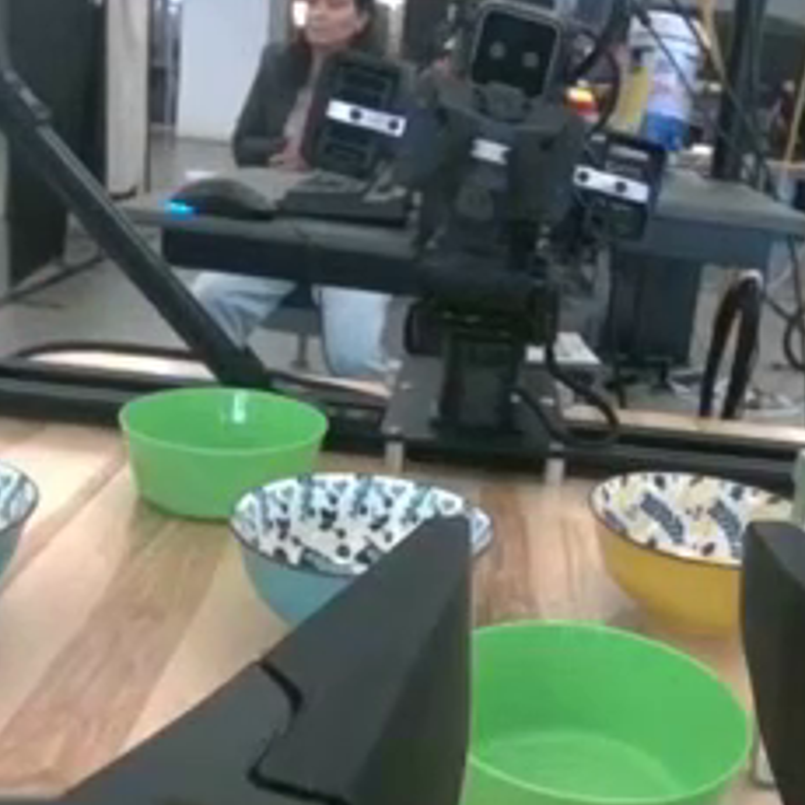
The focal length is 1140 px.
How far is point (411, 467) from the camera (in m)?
0.76
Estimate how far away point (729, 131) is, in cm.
185.9
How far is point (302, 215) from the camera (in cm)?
134.8
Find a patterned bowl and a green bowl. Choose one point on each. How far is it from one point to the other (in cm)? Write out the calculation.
Patterned bowl: at (320, 523), depth ≈ 56.5 cm
Green bowl: at (201, 470), depth ≈ 61.6 cm
Offset in the image plane ≈ 7.6 cm
Depth offset = 61.6 - 56.5 = 5.1 cm
Total distance = √(offset in the image plane² + depth offset²) = √(7.6² + 5.1²) = 9.2 cm
